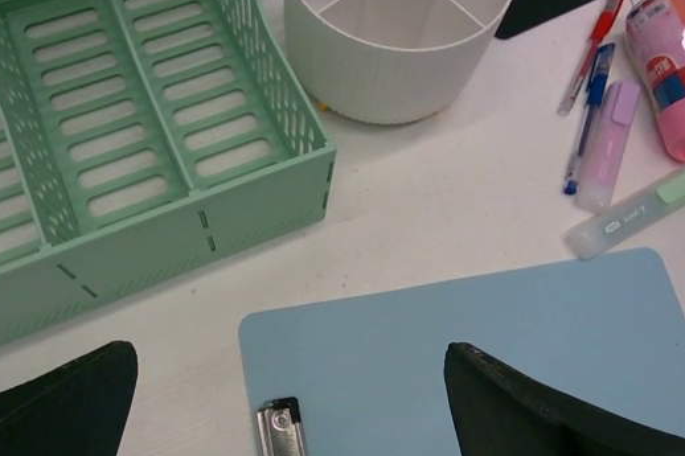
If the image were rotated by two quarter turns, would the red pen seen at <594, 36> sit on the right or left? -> Left.
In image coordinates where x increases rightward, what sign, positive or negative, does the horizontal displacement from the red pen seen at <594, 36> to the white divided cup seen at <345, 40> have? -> Negative.
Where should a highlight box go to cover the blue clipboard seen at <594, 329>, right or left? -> Right.
